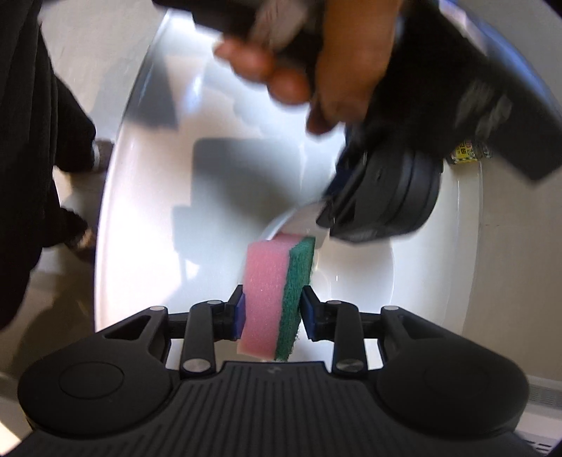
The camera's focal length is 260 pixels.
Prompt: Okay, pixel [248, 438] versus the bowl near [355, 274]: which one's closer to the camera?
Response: Pixel [248, 438].

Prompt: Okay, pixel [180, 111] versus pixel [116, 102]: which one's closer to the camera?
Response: Pixel [180, 111].

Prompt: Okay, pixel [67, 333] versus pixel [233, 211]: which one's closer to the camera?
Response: Pixel [233, 211].

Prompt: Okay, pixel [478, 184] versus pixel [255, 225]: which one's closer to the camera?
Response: Pixel [255, 225].

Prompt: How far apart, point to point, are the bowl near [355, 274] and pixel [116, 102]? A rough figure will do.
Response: Approximately 1061 mm.

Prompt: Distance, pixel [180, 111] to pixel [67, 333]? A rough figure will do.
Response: Looks like 1047 mm.

